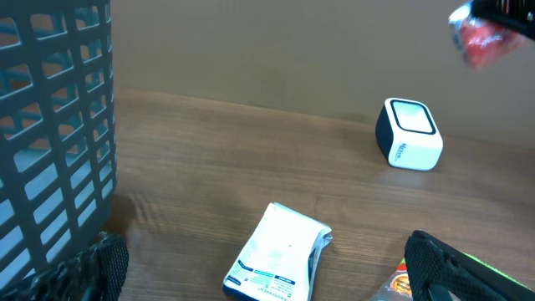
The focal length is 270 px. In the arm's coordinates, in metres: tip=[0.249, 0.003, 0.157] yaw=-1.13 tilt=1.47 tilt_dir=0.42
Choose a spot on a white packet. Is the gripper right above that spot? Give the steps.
White packet: pixel (272, 272)
Spot straight below the gripper: below the image
Error right in the image ≈ 0.026 m
Error up in the image ≈ 0.091 m
Image right, in the arm's axes = (cos(yaw), sin(yaw)) = (cos(-1.13), sin(-1.13)) = (0.427, -0.904)
Image up, in the arm's axes = (-sin(yaw), cos(yaw)) = (0.904, 0.427)
Move = error right × image right + error up × image up = 0.026 × (0.427, -0.904) + 0.091 × (0.904, 0.427) = (0.093, 0.015) m
Target = tip + move = (0.249, 0.003) + (0.093, 0.015) = (0.342, 0.018) m
Length of the move = √(0.093² + 0.015²) = 0.094 m
Lined up (within 0.02 m)? 0.094 ≥ 0.02, so no
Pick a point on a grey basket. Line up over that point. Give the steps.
Grey basket: pixel (58, 158)
Spot straight below the gripper: below the image
Error right in the image ≈ -0.140 m
Error up in the image ≈ 0.094 m
Image right, in the arm's axes = (cos(yaw), sin(yaw)) = (cos(-1.13), sin(-1.13)) = (0.427, -0.904)
Image up, in the arm's axes = (-sin(yaw), cos(yaw)) = (0.904, 0.427)
Move = error right × image right + error up × image up = -0.140 × (0.427, -0.904) + 0.094 × (0.904, 0.427) = (0.025, 0.167) m
Target = tip + move = (0.249, 0.003) + (0.025, 0.167) = (0.274, 0.170) m
Length of the move = √(0.025² + 0.167²) = 0.169 m
Already lined up (within 0.02 m)? 0.169 ≥ 0.02, so no
